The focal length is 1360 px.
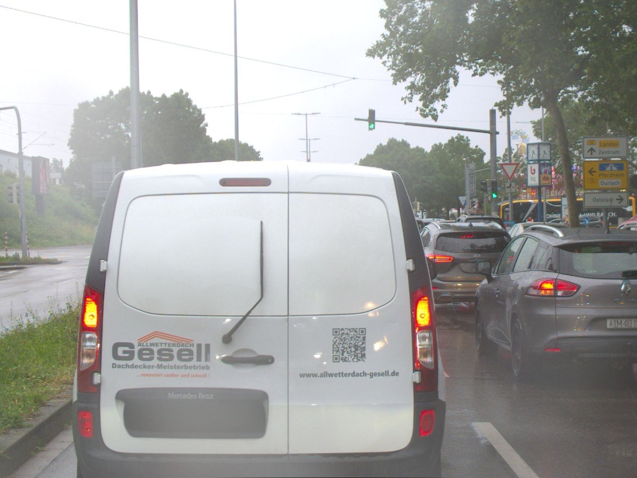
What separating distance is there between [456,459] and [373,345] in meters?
0.61

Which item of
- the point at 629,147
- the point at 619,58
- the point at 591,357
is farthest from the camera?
the point at 629,147

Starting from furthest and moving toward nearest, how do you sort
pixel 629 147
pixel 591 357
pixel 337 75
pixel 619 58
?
1. pixel 629 147
2. pixel 619 58
3. pixel 591 357
4. pixel 337 75

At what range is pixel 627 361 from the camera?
38.8 feet

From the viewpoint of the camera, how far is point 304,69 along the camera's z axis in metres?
5.97

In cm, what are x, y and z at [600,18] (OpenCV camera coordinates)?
(781, -606, 3773)

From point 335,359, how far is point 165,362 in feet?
2.47

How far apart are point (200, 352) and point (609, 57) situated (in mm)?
33831

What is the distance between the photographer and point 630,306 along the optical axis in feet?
39.2

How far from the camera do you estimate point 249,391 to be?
6.01 m

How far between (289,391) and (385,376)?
435mm

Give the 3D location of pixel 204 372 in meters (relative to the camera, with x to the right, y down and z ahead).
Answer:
(-0.49, 0.58, 5.93)

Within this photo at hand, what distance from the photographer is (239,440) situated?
19.5 ft

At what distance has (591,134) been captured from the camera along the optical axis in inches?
1712

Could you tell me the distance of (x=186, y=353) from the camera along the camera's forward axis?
19.7 ft

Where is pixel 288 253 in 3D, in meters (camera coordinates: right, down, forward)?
(-0.13, 0.06, 6.03)

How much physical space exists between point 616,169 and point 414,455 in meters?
38.6

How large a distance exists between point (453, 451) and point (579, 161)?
1686 inches

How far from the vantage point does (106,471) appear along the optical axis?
19.6ft

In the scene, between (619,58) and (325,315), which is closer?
(325,315)

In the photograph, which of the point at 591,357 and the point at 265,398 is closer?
the point at 265,398

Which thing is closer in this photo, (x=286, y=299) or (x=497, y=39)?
(x=286, y=299)

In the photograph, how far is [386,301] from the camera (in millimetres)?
6064
